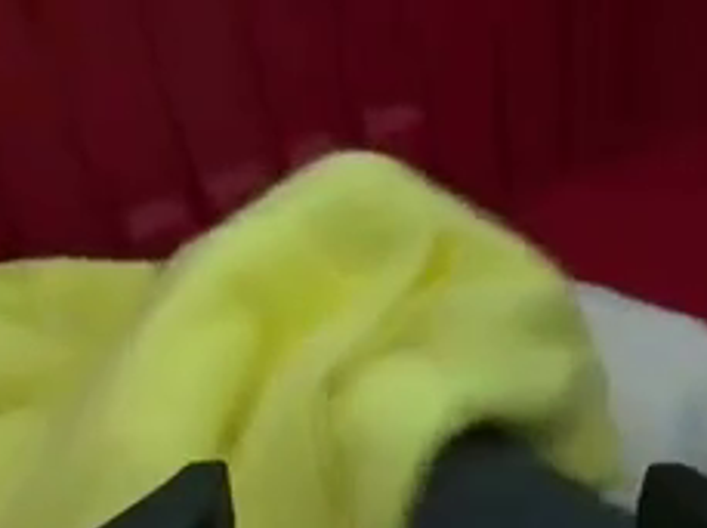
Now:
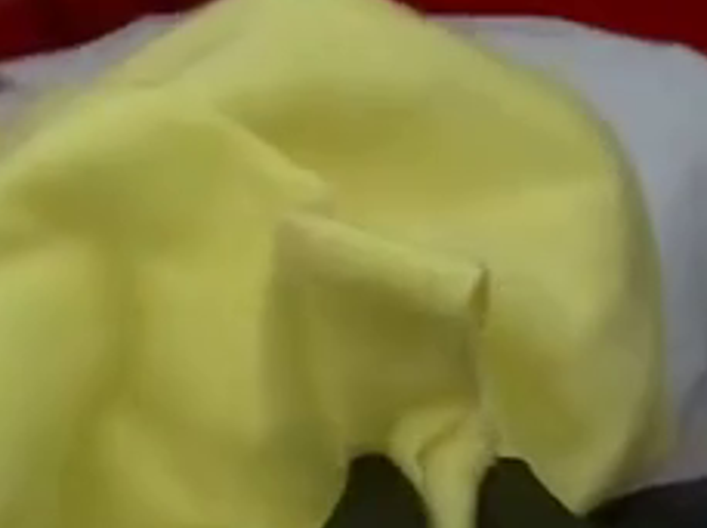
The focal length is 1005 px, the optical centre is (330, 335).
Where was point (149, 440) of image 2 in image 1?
out of view
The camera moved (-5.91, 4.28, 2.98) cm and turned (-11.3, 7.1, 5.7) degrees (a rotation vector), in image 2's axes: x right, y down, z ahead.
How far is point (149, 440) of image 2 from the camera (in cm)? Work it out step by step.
Match in image 1: out of view, so can't triangulate
Estimated depth ~ 12.9 cm
